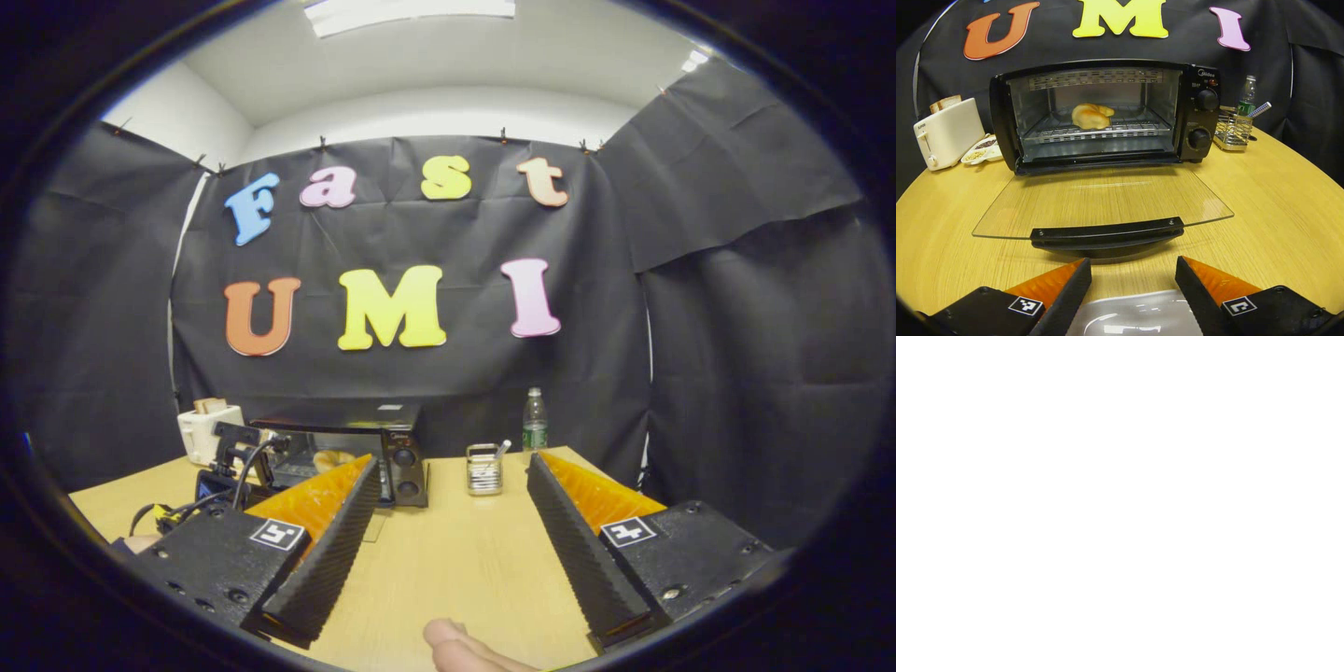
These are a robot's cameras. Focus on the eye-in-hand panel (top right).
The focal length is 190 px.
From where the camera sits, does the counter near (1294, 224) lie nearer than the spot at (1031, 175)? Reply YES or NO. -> YES
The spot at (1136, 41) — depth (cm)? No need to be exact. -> 52
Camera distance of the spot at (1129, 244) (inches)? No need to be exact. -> 6
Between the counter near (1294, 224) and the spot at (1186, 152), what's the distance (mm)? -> 216
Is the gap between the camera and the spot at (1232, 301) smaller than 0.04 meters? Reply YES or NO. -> NO
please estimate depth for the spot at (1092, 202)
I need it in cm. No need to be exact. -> 24
